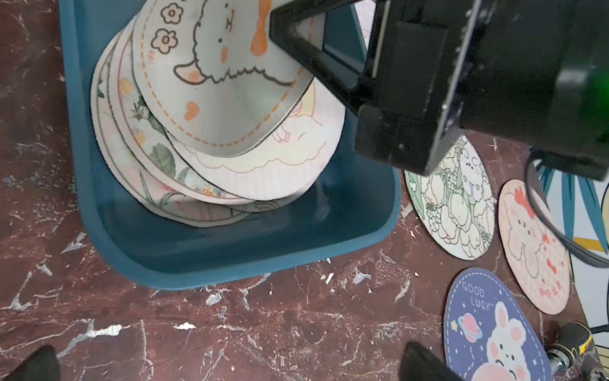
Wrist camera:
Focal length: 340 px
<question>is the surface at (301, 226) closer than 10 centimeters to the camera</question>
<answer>No.</answer>
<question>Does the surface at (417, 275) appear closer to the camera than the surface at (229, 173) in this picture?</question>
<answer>No.</answer>
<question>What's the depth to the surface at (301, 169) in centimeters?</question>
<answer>Approx. 31 centimeters.</answer>
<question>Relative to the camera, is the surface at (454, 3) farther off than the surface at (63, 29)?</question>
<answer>No.</answer>
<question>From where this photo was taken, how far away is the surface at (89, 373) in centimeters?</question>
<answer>Approx. 20 centimeters.</answer>
